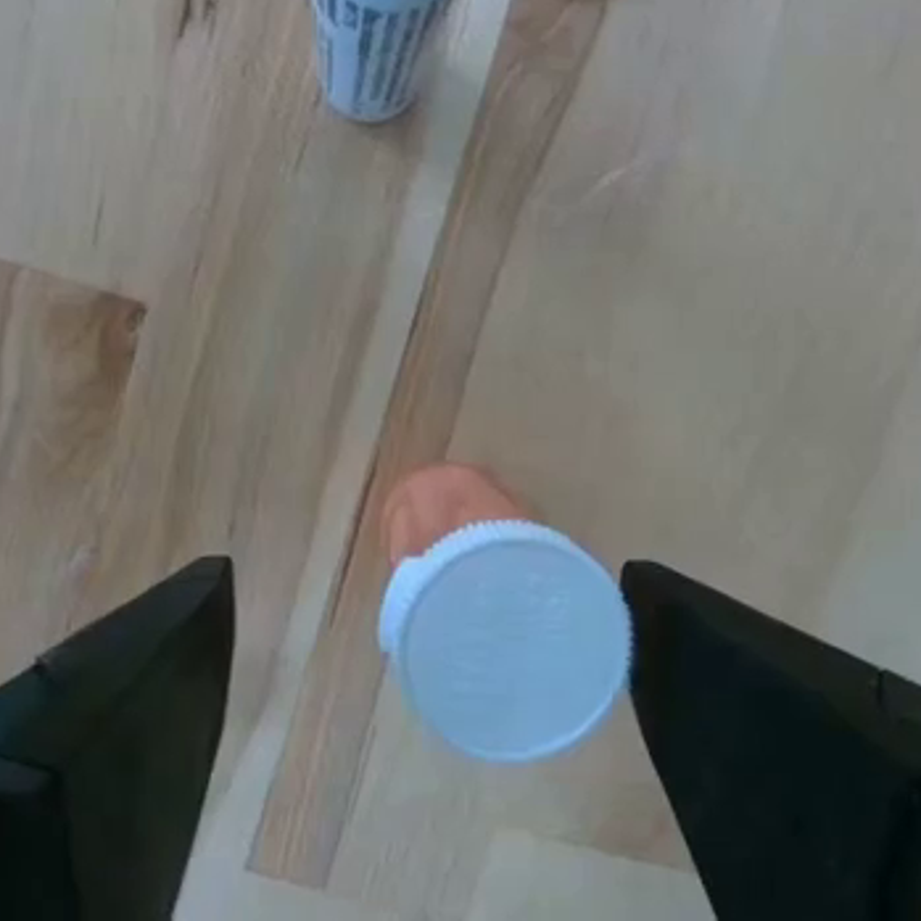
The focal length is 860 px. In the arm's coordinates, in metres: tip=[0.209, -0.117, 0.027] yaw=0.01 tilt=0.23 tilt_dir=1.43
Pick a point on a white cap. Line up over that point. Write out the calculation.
White cap: pixel (502, 632)
Going straight down, the gripper lands at: (444, 602)
Offset right in the image ≈ 0.003 m
Offset up in the image ≈ 0.003 m
Image right, in the arm's axes = (cos(yaw), sin(yaw)) = (cos(0.01), sin(0.01)) = (1.000, 0.010)
Image up, in the arm's axes = (-sin(yaw), cos(yaw)) = (-0.010, 1.000)
Move = offset right × image right + offset up × image up = 0.003 × (1.000, 0.010) + 0.003 × (-0.010, 1.000) = (0.003, 0.003) m
New position = tip + move = (0.209, -0.117) + (0.003, 0.003) = (0.212, -0.114) m
Length of the move = √(0.003² + 0.003²) = 0.004 m
Lined up to begin with (within 0.02 m)? 0.004 < 0.02, so yes
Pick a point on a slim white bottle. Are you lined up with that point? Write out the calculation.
Slim white bottle: pixel (378, 38)
Going straight down, the gripper lands at: (444, 602)
Offset right in the image ≈ -0.008 m
Offset up in the image ≈ 0.069 m
Image right, in the arm's axes = (cos(yaw), sin(yaw)) = (cos(0.01), sin(0.01)) = (1.000, 0.010)
Image up, in the arm's axes = (-sin(yaw), cos(yaw)) = (-0.010, 1.000)
Move = offset right × image right + offset up × image up = -0.008 × (1.000, 0.010) + 0.069 × (-0.010, 1.000) = (-0.009, 0.069) m
New position = tip + move = (0.209, -0.117) + (-0.009, 0.069) = (0.200, -0.048) m
Length of the move = √((-0.009)² + 0.069²) = 0.070 m
Lined up (within 0.02 m)? 0.070 ≥ 0.02, so no
